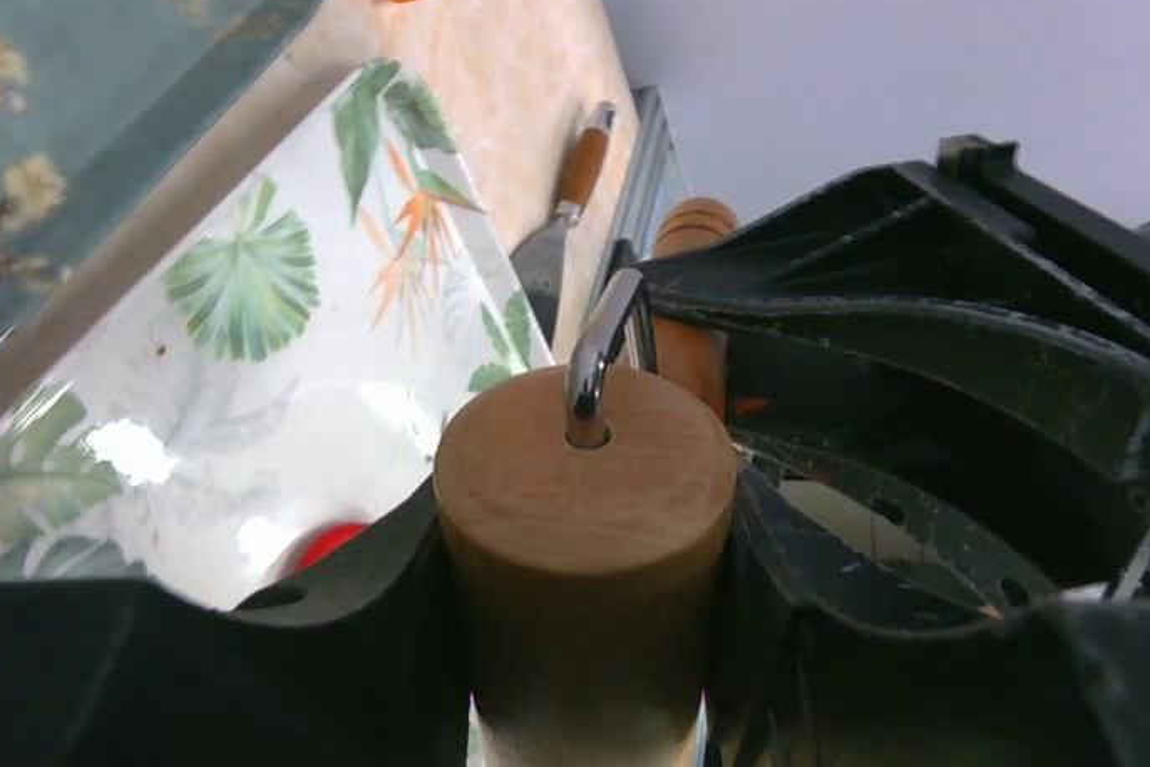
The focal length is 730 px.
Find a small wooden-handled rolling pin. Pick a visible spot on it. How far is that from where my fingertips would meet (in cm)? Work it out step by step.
Where the fingertips would meet: pixel (601, 459), depth ≈ 14.9 cm
Small wooden-handled rolling pin: pixel (586, 461), depth ≈ 9.9 cm
Ahead = object depth - fingertip depth = 9.9 - 14.9 = -5.0 cm
Right of the fingertips ≈ -0.2 cm
Down from the fingertips ≈ -0.6 cm
Straight-line distance = sqrt(ahead^2 + right^2 + down^2) = sqrt((-5.0)^2 + (-0.2)^2 + (-0.6)^2) = 5.0 cm
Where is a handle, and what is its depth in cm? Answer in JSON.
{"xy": [591, 148], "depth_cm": 55.8}
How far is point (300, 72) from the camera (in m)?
0.301
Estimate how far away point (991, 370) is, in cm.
14.0
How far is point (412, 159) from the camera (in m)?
0.371
